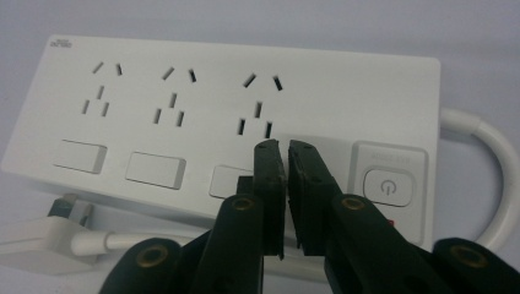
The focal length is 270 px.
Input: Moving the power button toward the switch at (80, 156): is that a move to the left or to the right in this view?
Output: left
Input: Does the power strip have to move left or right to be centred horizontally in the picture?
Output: right
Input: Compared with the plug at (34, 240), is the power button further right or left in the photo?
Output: right
